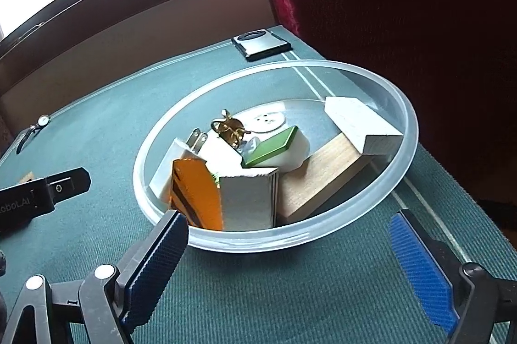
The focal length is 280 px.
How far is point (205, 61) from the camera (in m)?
0.487
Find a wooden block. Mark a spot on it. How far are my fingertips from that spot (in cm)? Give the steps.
Where the fingertips would meet: pixel (293, 212), depth ≈ 12.9 cm
Wooden block: pixel (333, 166), depth ≈ 19.3 cm
Ahead = object depth - fingertip depth = 19.3 - 12.9 = 6.4 cm
Right of the fingertips ≈ 2.8 cm
Down from the fingertips ≈ -1.4 cm
Straight-line distance = √(ahead² + right² + down²) = √(6.4² + 2.8² + (-1.4)²) = 7.1 cm
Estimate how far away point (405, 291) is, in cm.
12.6
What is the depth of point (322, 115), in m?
0.273
